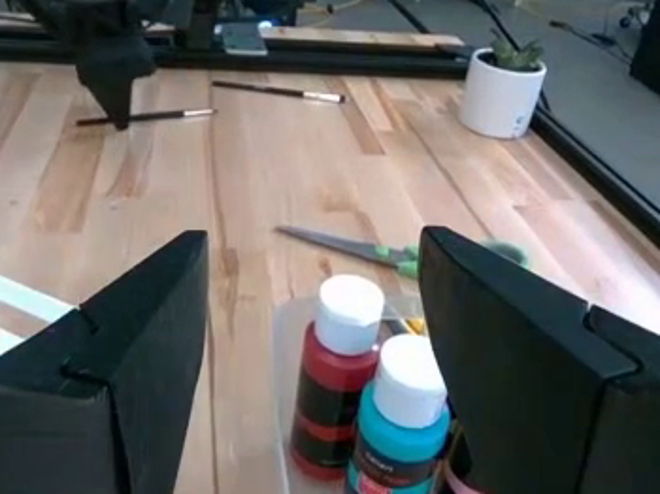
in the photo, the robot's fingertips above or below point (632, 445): above
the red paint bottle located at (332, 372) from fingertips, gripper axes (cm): 1.5 to the right, 11.2 down, 10.6 forward
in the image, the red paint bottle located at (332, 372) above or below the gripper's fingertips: below
